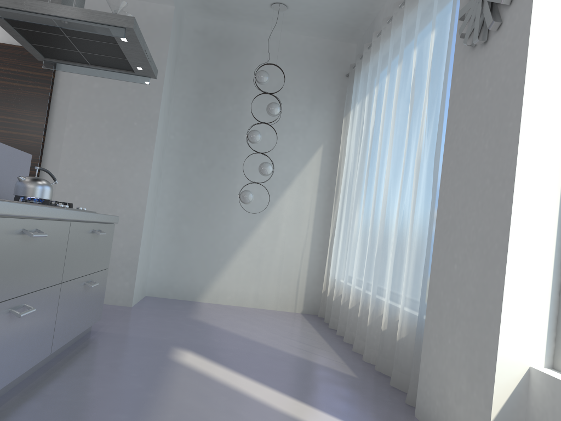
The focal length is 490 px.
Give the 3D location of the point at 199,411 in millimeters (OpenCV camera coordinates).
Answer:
(-402, 995, 2400)

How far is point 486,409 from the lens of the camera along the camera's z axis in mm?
2056

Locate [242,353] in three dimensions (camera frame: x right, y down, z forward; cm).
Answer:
(-29, 108, 368)

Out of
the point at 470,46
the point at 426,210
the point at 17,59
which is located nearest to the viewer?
the point at 470,46

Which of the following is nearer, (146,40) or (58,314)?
(58,314)

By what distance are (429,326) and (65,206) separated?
235cm

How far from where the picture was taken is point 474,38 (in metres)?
2.50

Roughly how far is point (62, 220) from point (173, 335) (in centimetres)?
168

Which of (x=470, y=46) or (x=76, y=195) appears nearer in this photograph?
(x=470, y=46)

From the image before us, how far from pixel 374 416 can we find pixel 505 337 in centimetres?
96

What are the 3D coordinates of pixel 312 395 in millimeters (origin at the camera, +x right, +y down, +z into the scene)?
(187, 1096, 2881)

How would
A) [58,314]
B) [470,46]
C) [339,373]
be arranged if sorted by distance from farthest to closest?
[339,373] > [58,314] > [470,46]

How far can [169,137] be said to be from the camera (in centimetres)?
597

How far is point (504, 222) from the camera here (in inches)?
83.1

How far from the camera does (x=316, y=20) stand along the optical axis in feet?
18.9

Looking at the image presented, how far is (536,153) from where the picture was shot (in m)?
2.09

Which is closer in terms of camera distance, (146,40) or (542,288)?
(542,288)

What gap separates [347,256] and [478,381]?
273 cm

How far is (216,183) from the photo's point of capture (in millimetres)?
6013

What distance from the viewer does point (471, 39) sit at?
2663 mm

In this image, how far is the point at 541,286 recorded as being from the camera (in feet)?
6.77

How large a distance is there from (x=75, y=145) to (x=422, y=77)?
349cm

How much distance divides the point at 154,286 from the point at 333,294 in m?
2.17
